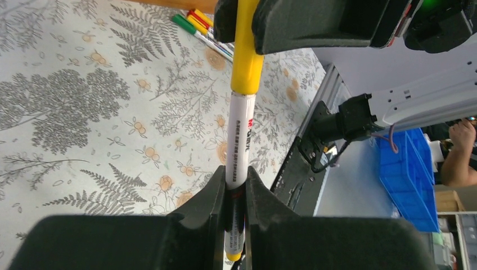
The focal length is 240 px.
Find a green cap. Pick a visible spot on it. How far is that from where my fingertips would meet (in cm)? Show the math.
Where the fingertips would meet: at (235, 169), depth ≈ 14.9 cm
Green cap: at (178, 19), depth ≈ 38.3 cm
Forward = object depth − fingertip depth = 38.3 − 14.9 = 23.4 cm
Right of the fingertips ≈ -9.5 cm
Down from the fingertips ≈ -20.7 cm
Distance = √(forward² + right² + down²) = √(23.4² + (-9.5)² + (-20.7)²) = 32.7 cm
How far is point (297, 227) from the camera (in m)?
0.033
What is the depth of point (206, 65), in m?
0.412
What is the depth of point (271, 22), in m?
0.077
